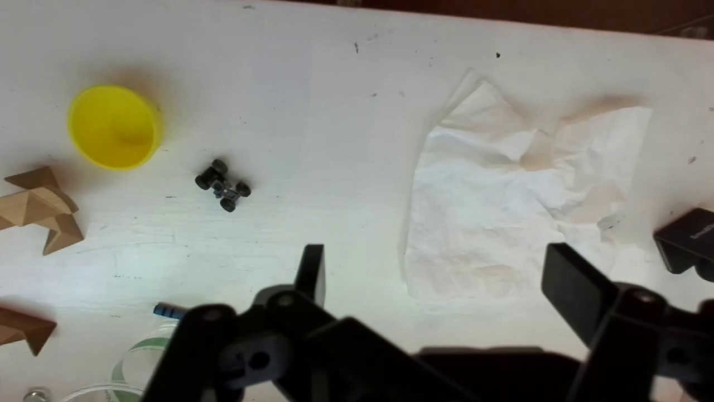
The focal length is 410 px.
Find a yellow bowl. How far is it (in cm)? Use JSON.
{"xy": [115, 119], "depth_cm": 30.2}
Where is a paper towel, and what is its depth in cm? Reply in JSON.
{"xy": [519, 188], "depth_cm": 36.4}
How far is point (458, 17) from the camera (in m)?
0.319
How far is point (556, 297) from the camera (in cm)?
15.0
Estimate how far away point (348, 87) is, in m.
0.327
